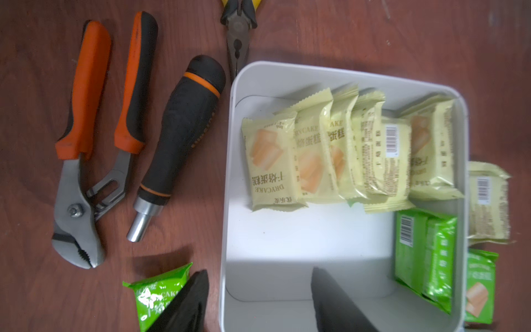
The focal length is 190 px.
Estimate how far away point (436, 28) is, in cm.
21.8
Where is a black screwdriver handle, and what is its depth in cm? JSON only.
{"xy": [190, 107], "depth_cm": 14.6}
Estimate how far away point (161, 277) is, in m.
0.154
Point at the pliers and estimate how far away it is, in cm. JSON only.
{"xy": [78, 212], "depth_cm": 14.9}
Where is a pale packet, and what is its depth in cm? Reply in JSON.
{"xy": [268, 135], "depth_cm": 15.5}
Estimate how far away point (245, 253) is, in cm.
17.8
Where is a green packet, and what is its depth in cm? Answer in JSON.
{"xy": [155, 291], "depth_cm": 15.3}
